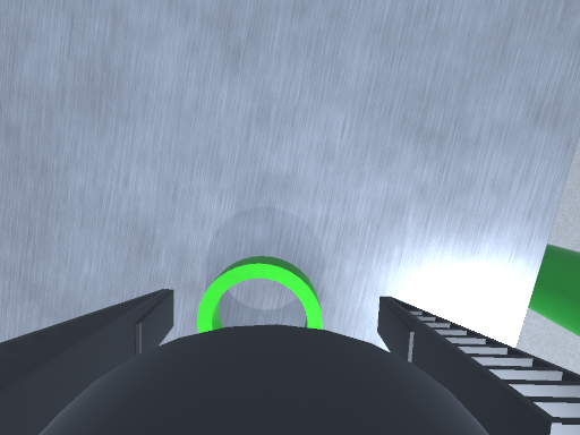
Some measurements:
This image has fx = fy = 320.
The point at (x=525, y=75) lies at roughly 9.8 inches from the camera.
The point at (x=425, y=83) is at a depth of 9.9 inches.
By my estimate, the point at (x=301, y=278) is 10.0 inches from the camera.
The point at (x=185, y=236) lies at roughly 10.6 inches from the camera.
Looking through the camera, the point at (x=284, y=96) is about 10.0 inches away.
The scene depth at the point at (x=36, y=244) is 10.8 inches.
In this image, the depth of the point at (x=155, y=211) is roughly 10.6 inches.
